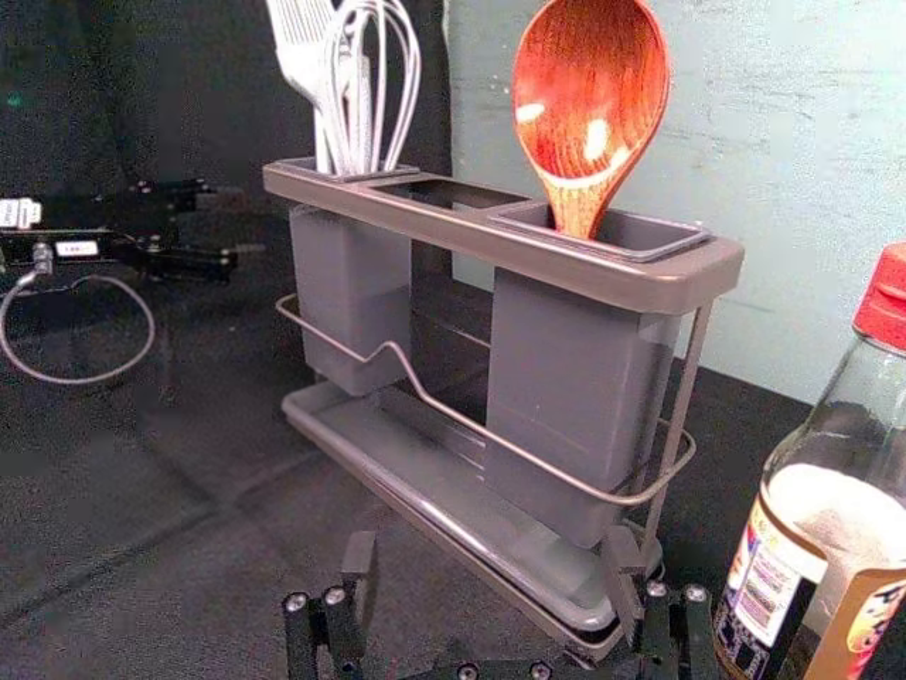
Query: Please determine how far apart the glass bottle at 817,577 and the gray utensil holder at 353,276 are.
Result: About 225 mm
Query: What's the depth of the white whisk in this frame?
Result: About 279 mm
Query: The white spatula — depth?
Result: About 265 mm
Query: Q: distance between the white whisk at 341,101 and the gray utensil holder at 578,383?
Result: About 187 mm
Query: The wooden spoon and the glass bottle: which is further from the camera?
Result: The wooden spoon
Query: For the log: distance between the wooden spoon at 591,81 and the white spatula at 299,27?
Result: About 146 mm
